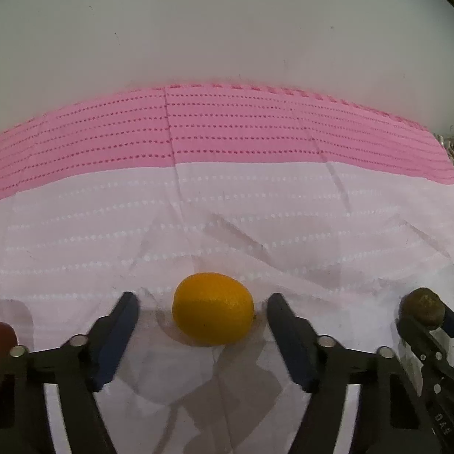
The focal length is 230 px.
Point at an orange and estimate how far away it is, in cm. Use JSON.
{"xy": [211, 304], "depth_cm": 9.5}
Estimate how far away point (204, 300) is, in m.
0.096
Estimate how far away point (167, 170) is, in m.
0.171
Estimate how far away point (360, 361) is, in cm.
5.7
